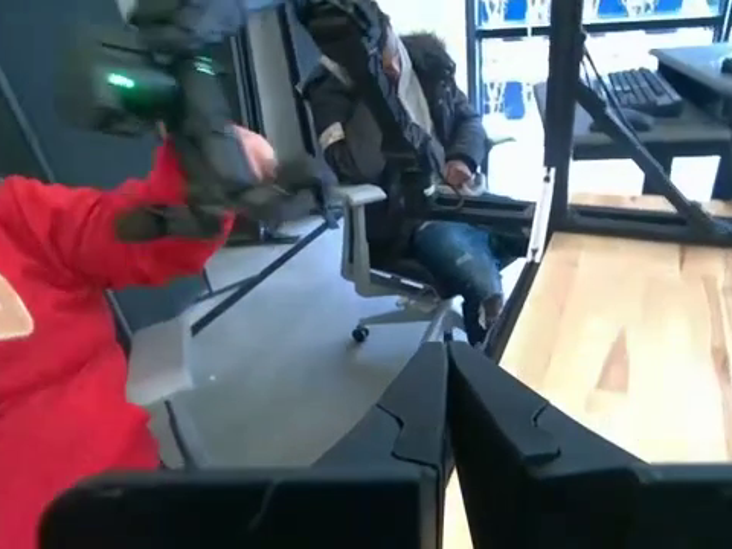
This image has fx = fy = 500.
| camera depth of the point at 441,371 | 8.7 centimeters |
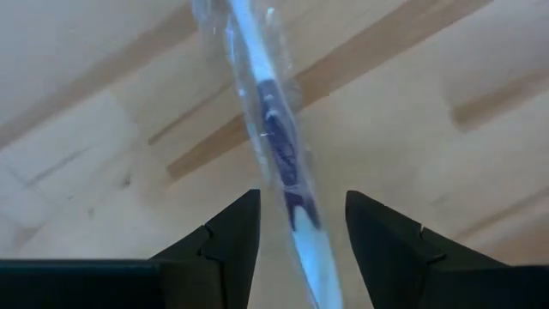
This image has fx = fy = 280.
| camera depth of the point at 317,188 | 11.2 centimeters |
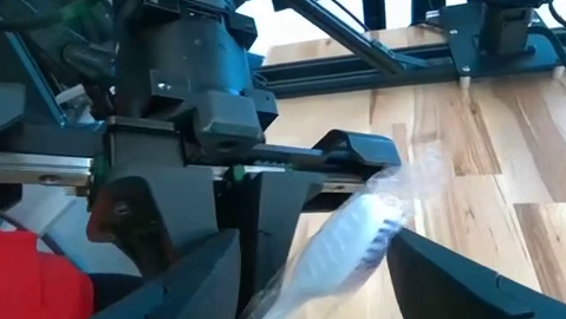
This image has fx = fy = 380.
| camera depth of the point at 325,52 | 62.6 centimeters |
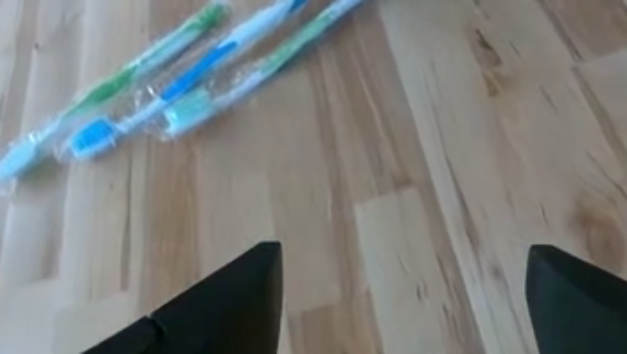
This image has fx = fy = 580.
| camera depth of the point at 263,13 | 38.2 centimeters |
